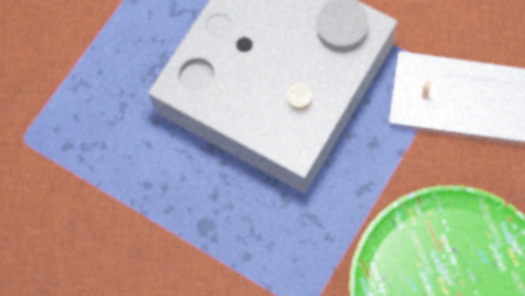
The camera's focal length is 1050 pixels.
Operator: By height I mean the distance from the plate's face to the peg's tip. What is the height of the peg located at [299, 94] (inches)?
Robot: 0.5
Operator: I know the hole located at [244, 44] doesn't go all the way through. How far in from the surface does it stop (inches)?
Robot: 1.1
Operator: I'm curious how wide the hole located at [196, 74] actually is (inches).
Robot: 1.2
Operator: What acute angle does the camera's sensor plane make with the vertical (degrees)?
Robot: 71
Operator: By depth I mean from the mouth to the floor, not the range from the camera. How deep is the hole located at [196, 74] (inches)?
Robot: 0.5
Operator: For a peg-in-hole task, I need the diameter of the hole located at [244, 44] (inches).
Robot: 0.6
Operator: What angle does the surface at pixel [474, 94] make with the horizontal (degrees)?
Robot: 0
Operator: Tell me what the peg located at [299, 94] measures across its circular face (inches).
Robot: 0.8
